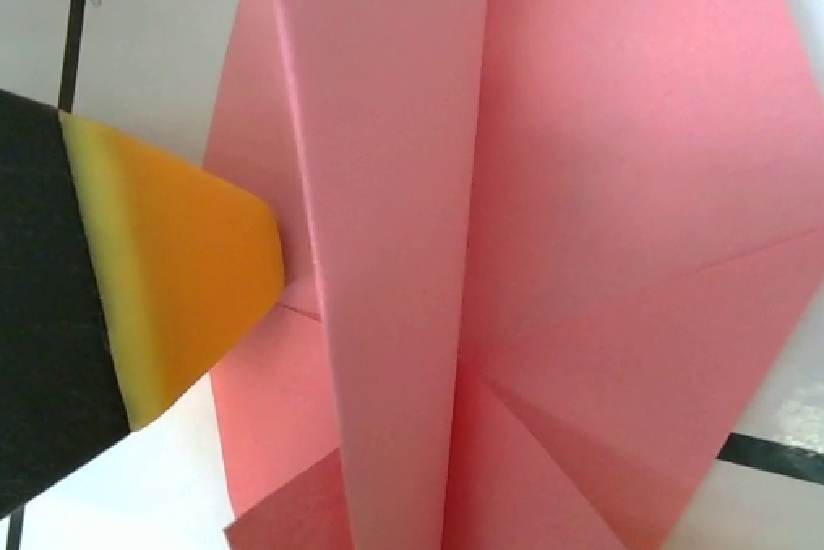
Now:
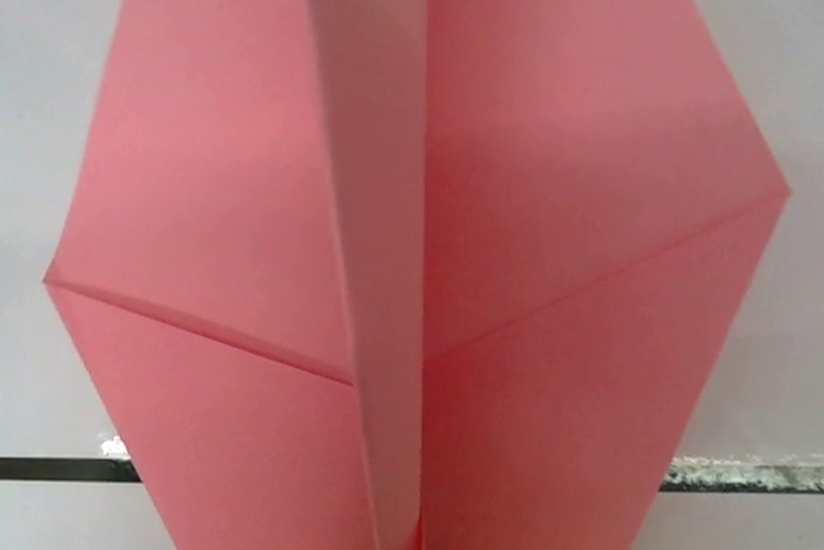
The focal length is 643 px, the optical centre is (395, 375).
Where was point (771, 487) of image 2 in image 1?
out of view
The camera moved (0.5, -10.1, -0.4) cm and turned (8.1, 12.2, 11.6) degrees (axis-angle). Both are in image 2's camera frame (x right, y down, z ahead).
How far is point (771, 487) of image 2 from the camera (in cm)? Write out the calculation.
In image 1: out of view, so can't triangulate
Depth ~ 9.2 cm
